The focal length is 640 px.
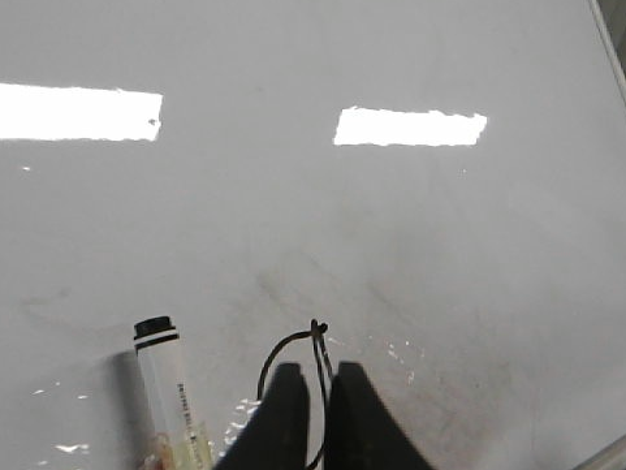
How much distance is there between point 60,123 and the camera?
25.1 cm

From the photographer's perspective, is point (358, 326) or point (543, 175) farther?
point (543, 175)

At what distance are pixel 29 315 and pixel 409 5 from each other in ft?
1.09

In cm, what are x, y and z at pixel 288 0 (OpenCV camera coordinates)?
(-1.4, -13.1, 35.9)

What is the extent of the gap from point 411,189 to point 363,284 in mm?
82

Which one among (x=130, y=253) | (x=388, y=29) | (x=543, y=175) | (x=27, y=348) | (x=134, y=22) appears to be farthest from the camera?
(x=543, y=175)

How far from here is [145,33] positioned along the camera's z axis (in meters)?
0.29

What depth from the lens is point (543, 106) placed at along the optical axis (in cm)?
54.4

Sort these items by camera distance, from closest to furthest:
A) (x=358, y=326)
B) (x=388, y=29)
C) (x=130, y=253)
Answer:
(x=130, y=253)
(x=358, y=326)
(x=388, y=29)

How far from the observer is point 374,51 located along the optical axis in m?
0.40

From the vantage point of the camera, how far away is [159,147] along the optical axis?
277 millimetres

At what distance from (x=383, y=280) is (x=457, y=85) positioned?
18.5cm

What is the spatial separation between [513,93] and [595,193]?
126 mm

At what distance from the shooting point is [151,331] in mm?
228

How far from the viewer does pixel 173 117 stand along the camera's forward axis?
0.29m

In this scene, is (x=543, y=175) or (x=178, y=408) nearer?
(x=178, y=408)

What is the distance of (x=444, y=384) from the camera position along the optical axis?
35.8cm

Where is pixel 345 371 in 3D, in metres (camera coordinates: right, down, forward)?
(0.005, 0.023, 0.108)

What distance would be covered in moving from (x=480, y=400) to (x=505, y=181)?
169 mm

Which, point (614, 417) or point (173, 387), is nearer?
point (173, 387)

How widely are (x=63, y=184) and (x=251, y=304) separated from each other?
94mm

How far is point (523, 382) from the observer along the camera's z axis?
1.345 ft

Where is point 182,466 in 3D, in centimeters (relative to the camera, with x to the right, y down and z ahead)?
(-4.4, 7.9, 22.2)
